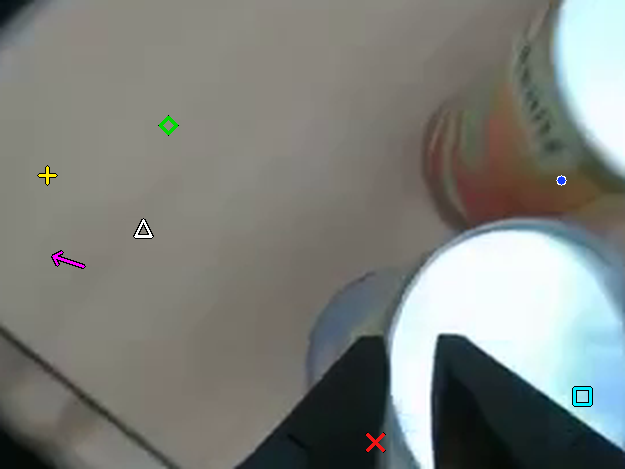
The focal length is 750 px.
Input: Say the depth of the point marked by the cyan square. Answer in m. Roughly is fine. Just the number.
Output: 0.14
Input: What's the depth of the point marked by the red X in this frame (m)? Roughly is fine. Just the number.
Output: 0.07
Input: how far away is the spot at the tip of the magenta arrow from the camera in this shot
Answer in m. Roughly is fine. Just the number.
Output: 0.23
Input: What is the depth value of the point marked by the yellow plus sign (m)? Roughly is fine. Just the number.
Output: 0.23
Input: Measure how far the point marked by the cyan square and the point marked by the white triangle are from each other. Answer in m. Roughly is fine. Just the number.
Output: 0.14
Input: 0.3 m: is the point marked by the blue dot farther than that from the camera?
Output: Nope.
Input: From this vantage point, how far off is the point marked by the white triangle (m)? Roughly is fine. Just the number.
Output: 0.23
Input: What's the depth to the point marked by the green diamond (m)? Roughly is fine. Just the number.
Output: 0.24
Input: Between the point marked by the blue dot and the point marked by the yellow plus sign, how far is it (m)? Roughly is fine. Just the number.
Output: 0.15
